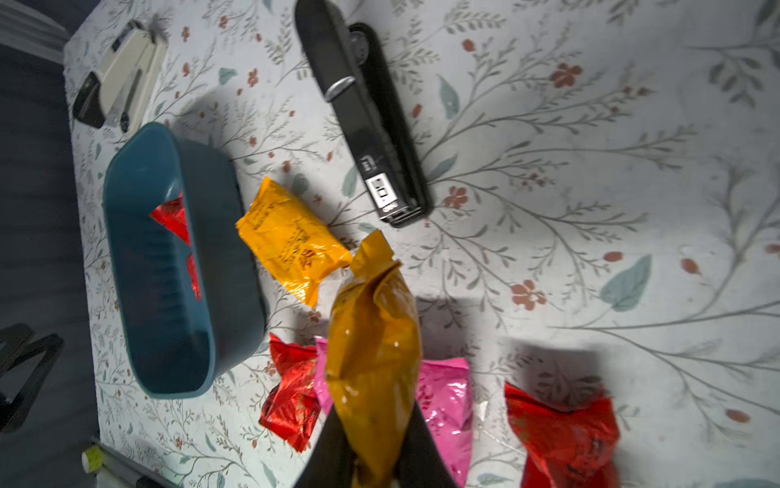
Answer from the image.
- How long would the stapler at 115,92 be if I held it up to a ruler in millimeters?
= 135
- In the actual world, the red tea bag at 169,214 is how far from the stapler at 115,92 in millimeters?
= 188
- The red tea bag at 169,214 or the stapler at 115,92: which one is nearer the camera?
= red tea bag
